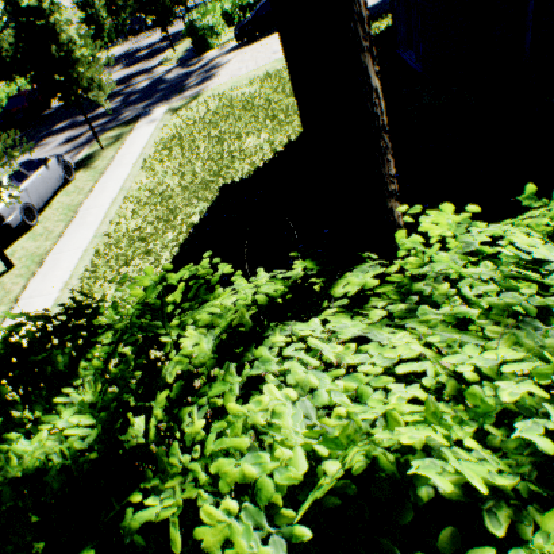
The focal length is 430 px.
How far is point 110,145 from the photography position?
17196 millimetres

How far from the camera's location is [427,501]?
6.05ft

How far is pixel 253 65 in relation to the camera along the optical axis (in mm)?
19750

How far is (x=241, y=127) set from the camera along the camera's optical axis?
14120mm

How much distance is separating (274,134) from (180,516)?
37.7 feet

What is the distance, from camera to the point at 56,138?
836 inches

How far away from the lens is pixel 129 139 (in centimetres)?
1707

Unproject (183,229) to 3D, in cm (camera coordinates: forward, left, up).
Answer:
(1007, 227, 114)

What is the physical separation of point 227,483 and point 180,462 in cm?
43

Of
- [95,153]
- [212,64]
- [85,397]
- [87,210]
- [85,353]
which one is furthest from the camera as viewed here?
[212,64]

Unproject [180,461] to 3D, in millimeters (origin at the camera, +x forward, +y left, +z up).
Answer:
(1841, 424, -796)

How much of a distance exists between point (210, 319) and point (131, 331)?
74 cm

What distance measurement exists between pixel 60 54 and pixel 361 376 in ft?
53.9

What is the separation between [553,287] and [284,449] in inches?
65.2

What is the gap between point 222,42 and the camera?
29.5 m

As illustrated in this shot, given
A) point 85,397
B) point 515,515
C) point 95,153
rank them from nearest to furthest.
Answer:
point 515,515, point 85,397, point 95,153

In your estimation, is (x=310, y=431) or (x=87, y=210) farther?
(x=87, y=210)

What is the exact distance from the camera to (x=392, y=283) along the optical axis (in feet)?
11.4

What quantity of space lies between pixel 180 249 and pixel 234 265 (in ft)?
6.31

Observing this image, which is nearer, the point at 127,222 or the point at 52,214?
the point at 127,222

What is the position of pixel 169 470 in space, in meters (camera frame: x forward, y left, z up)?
(1.93, 0.49, -0.88)

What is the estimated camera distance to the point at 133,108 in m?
21.4
